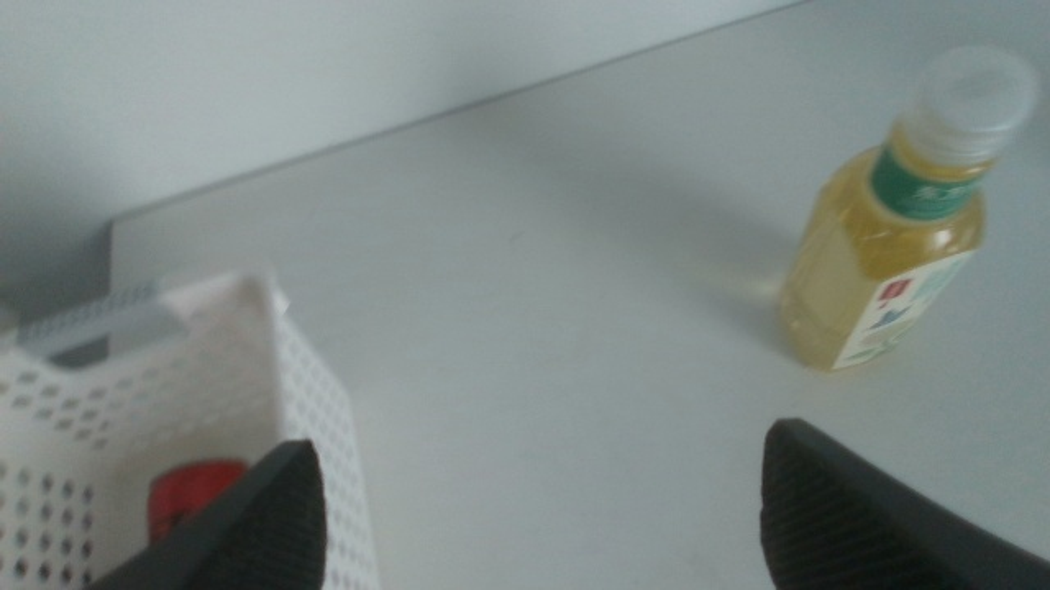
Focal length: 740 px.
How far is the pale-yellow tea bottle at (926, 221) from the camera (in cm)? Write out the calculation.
Physical span: about 6.3 cm
Endpoints: (853, 159), (969, 258)
Span in pixels = sqrt((969 - 853)^2 + (258 - 159)^2) = 153 px
Distance from the camera = focal length * physical span / span in pixels = 740 * 6.3 / 153 = 30.5 cm
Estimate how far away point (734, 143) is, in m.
0.514
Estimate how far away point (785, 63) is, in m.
0.536
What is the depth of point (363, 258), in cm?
52.7
